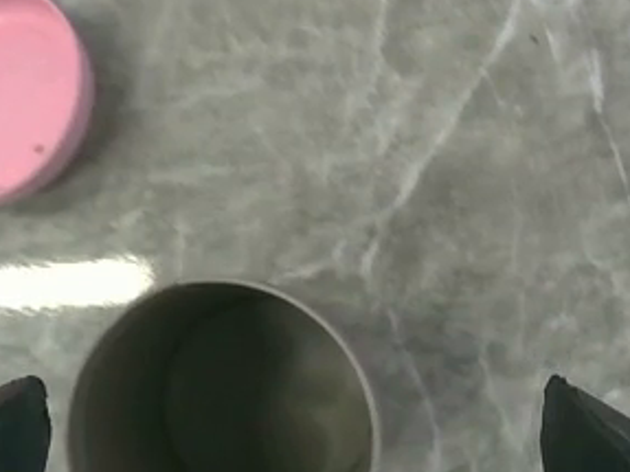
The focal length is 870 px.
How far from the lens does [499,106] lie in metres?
0.438

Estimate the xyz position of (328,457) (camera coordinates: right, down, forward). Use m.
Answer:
(0.007, 0.108, 0.416)

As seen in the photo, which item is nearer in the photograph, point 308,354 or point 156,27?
point 308,354

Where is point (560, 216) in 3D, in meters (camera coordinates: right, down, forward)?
(0.122, -0.009, 0.430)

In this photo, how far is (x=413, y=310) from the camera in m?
0.429

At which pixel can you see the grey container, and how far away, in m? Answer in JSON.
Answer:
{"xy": [220, 433], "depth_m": 0.420}

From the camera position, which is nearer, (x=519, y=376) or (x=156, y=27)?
(x=519, y=376)

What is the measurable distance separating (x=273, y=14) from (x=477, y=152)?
126mm

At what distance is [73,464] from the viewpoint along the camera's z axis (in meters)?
0.272

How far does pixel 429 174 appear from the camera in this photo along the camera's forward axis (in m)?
0.436

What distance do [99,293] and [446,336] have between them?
6.93 inches

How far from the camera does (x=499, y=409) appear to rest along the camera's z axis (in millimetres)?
421

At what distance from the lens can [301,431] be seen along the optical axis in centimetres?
41.8

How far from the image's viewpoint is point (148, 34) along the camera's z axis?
45.2cm

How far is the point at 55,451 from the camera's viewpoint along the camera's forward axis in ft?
1.407

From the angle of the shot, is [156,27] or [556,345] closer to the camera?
[556,345]

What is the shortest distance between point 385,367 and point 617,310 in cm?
11.8

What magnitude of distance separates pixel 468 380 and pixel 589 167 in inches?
4.80
